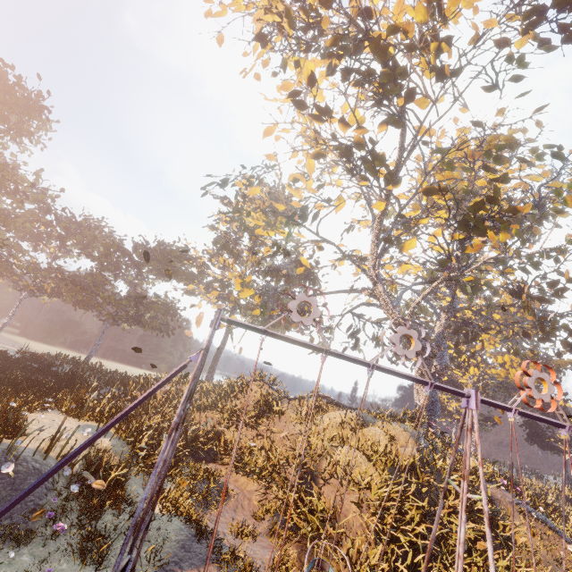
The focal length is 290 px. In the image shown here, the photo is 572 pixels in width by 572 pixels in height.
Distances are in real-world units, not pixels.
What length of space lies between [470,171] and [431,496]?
51.4 feet

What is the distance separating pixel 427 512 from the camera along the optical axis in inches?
452

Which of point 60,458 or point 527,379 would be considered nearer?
point 527,379

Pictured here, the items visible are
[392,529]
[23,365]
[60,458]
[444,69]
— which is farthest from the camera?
[23,365]

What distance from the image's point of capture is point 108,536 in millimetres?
7488

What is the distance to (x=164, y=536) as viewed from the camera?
8.20m

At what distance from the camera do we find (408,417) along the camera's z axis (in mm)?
21031

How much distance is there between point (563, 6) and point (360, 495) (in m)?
19.6

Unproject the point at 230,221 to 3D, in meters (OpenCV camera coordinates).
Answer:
(-8.78, -10.19, 44.97)

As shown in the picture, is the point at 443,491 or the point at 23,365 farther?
the point at 23,365

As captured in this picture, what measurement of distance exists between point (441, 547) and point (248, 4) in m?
24.8

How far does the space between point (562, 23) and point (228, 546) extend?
2188 cm

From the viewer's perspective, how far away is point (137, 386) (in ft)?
70.8

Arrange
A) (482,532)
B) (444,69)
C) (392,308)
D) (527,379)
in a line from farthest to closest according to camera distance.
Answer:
(392,308) → (444,69) → (482,532) → (527,379)

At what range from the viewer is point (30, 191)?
33.1 metres

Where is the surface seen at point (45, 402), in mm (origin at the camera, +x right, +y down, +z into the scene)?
(-10968, 5311, 13023)

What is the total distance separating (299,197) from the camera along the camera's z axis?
570 inches

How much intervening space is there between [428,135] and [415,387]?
18169 mm

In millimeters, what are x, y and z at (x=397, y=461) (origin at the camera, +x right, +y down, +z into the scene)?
(5398, 8520, 13875)

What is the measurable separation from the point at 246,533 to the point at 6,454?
796 centimetres

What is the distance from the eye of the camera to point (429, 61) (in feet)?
44.7

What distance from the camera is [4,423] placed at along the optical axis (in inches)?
399

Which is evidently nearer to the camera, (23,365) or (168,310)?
(23,365)
